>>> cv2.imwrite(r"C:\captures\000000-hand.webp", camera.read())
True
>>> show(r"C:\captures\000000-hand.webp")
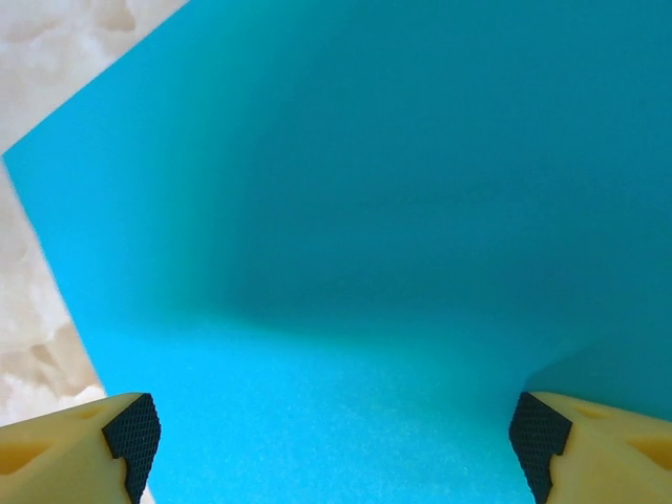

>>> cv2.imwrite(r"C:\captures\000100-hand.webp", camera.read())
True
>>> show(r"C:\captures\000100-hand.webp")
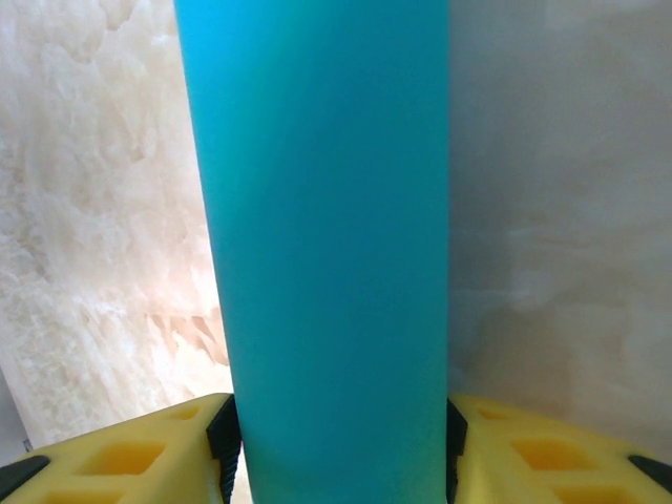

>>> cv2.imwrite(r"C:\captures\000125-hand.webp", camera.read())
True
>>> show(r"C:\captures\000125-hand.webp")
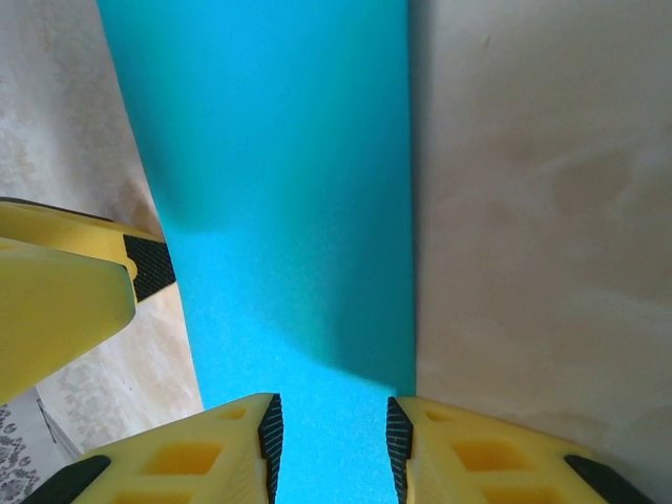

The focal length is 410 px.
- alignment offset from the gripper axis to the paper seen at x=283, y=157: left 0.5 in, then up 2.1 in
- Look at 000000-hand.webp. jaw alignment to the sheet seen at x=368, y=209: right 0.3 in, then up 1.6 in
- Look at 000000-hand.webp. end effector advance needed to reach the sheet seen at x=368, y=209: 0.9 in
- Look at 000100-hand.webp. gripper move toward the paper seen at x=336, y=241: left 0.0 in, then up 1.8 in, then back 0.3 in
